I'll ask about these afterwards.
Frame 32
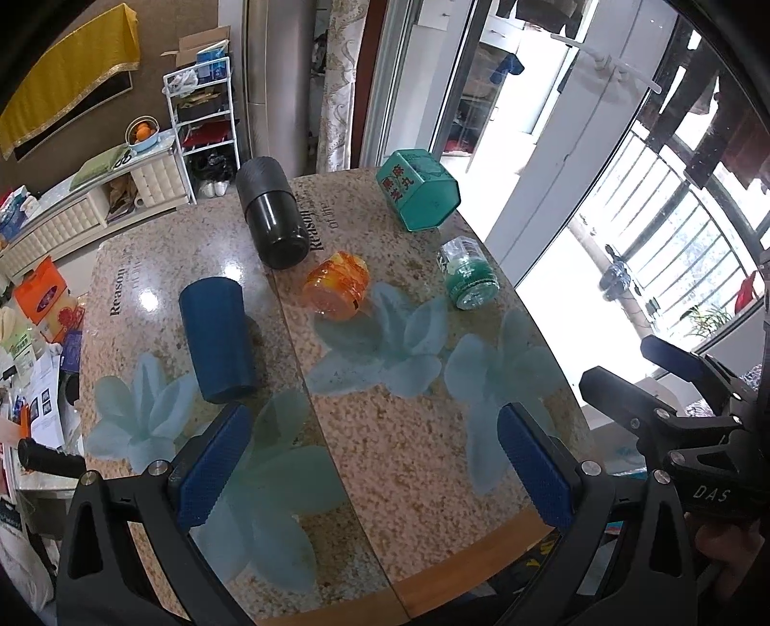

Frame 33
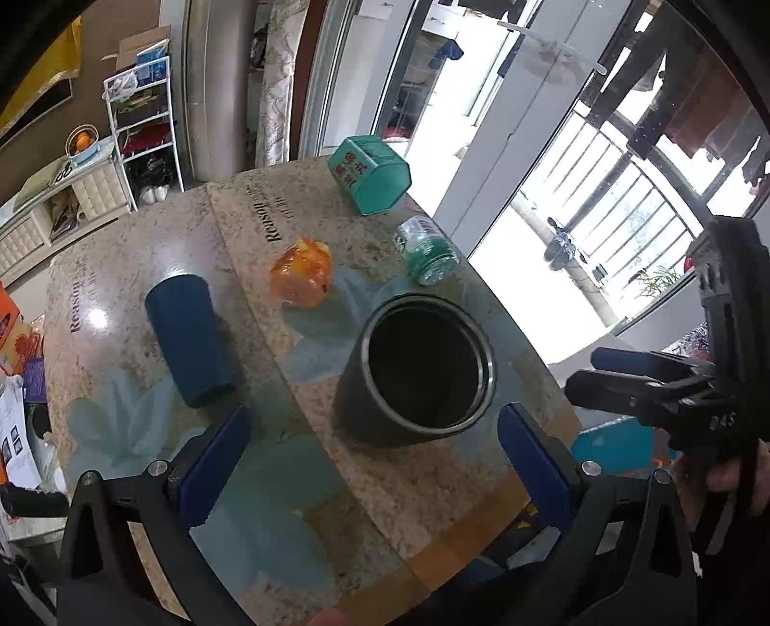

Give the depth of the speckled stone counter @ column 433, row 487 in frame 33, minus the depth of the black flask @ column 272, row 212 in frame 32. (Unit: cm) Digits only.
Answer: -5.4
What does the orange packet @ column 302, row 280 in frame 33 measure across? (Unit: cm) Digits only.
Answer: 6.3
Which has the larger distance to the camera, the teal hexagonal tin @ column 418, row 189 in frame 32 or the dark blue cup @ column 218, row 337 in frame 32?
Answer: teal hexagonal tin
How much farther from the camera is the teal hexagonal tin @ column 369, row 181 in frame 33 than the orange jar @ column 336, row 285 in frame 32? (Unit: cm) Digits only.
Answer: 8.4
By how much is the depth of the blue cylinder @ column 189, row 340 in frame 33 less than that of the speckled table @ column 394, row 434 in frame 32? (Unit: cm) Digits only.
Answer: 6.9
